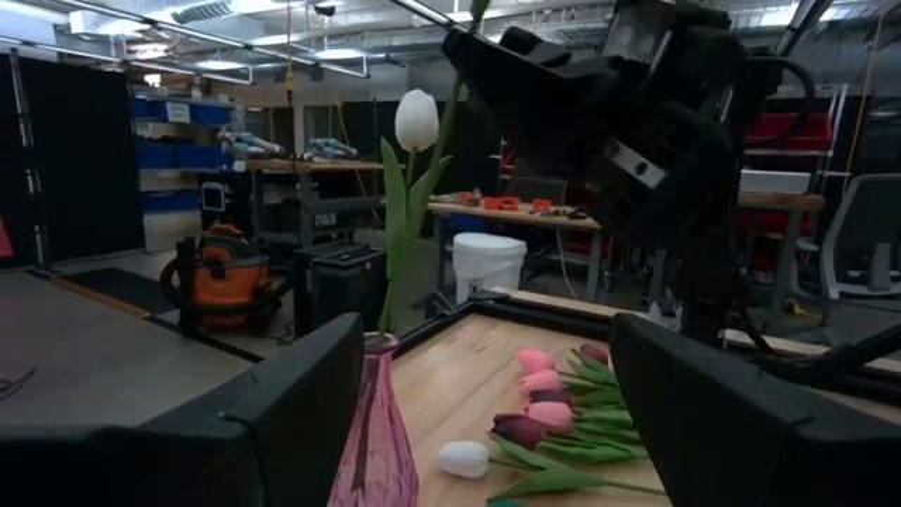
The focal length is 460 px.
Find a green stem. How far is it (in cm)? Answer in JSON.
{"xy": [608, 483], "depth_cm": 39.3}
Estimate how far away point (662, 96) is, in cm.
24.7
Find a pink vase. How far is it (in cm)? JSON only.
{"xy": [376, 480], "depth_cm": 33.3}
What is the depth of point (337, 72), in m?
5.263
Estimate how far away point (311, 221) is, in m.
3.605
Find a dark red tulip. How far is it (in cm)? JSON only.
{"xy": [517, 428], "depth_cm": 44.6}
